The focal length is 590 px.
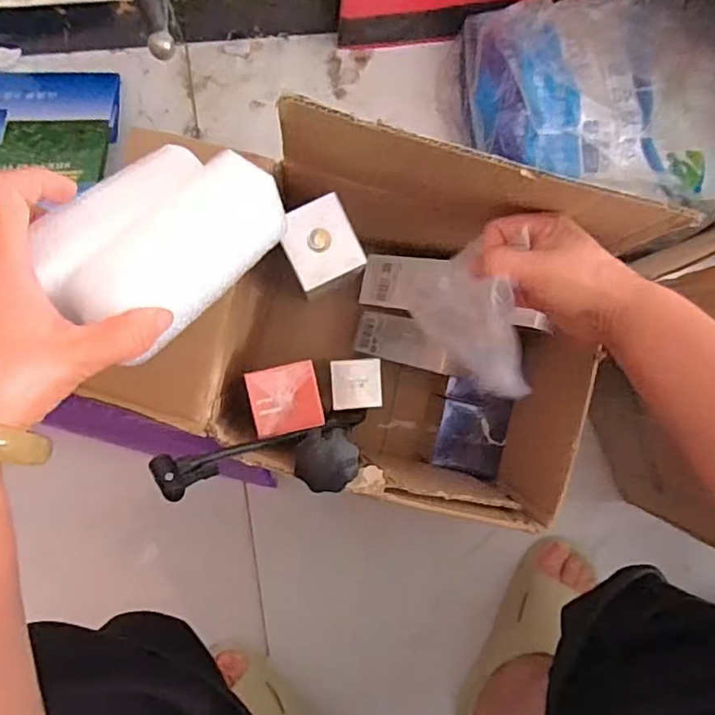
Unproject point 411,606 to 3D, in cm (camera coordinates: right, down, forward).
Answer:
(6.1, 28.1, 65.4)

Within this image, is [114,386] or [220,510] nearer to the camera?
[114,386]

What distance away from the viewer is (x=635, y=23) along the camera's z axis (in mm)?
596

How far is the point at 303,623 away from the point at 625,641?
34.6 centimetres

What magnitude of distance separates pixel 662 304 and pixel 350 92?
41.4 cm

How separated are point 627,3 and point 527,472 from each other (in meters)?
0.475

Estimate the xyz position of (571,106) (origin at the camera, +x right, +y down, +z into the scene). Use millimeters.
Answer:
(198, -231, 551)

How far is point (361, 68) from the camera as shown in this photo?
0.615 meters

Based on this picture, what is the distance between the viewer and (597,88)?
564 mm

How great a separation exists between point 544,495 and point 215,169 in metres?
0.402

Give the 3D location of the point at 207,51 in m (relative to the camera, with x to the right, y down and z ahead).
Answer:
(-0.150, -0.306, 0.598)

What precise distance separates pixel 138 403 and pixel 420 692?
455mm

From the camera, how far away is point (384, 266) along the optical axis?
1.884ft

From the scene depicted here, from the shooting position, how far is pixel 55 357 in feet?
0.829

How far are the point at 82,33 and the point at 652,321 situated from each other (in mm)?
552

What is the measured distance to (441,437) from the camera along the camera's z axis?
57.3 centimetres

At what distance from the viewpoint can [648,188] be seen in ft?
1.883

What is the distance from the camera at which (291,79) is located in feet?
2.004

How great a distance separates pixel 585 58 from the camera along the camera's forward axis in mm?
575

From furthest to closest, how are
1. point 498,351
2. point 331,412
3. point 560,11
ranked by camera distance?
point 560,11 → point 331,412 → point 498,351

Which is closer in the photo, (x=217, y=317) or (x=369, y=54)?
(x=217, y=317)

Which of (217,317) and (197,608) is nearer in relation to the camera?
(217,317)

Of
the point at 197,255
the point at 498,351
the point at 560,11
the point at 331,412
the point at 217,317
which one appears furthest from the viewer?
the point at 560,11
